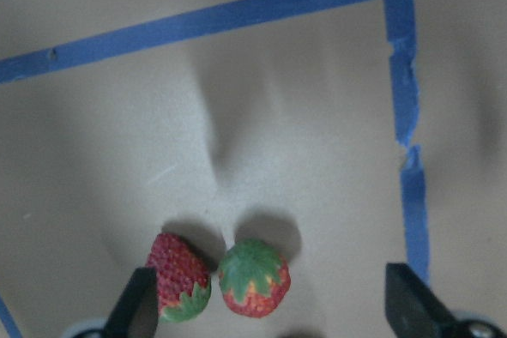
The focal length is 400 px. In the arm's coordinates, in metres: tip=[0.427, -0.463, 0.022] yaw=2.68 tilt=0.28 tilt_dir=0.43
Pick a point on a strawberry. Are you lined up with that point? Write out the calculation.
Strawberry: at (183, 275)
Spot straight below the gripper: (273, 252)
Error right in the image: about -0.038 m
Error up in the image: about -0.008 m
Image right, in the arm's axes = (cos(yaw), sin(yaw)) = (cos(2.68), sin(2.68)) = (-0.895, 0.445)
Image up, in the arm's axes = (-sin(yaw), cos(yaw)) = (-0.445, -0.895)
Move = error right * image right + error up * image up = -0.038 * (-0.895, 0.445) + (-0.008) * (-0.445, -0.895) = (0.038, -0.010) m
Target = tip + move = (0.427, -0.463) + (0.038, -0.010) = (0.465, -0.473) m
Distance to move = sqrt(0.038^2 + (-0.010)^2) = 0.039 m
Lined up (within 0.02 m)? 0.039 >= 0.02, so no
